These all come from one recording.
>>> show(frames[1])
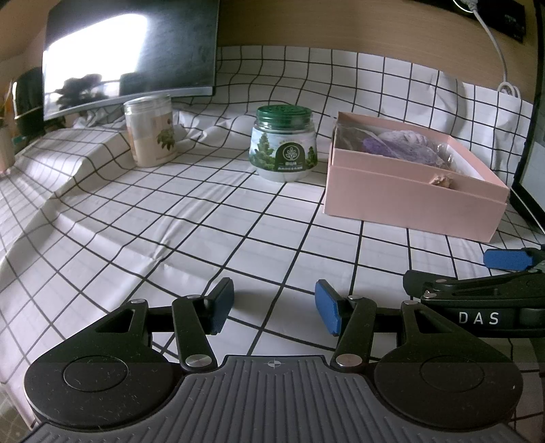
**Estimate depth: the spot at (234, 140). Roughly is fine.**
41cm

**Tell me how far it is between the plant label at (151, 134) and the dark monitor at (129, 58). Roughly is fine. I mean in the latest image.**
25cm

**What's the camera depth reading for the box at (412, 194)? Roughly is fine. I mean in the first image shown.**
21cm

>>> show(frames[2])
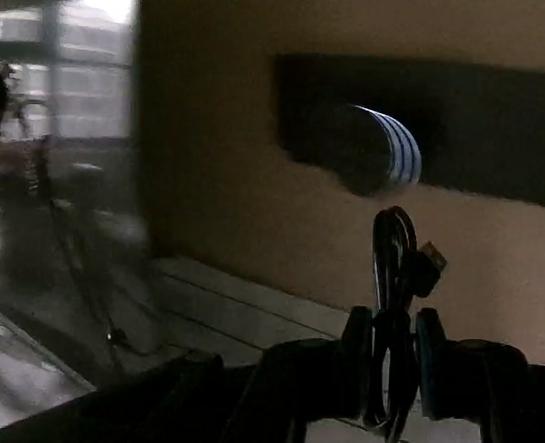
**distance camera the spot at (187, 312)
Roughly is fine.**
55cm

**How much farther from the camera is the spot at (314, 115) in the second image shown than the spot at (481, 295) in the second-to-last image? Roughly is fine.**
31cm

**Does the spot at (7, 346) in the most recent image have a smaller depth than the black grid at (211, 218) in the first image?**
nope

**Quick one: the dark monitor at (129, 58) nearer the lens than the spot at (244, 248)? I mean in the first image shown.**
nope

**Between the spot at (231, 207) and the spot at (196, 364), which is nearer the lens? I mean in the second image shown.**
the spot at (196, 364)

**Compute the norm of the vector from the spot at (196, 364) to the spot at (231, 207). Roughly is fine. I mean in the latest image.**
40cm

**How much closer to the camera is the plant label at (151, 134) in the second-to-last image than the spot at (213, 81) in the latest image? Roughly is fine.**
12cm

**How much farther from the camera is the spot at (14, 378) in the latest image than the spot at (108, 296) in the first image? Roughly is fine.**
43cm

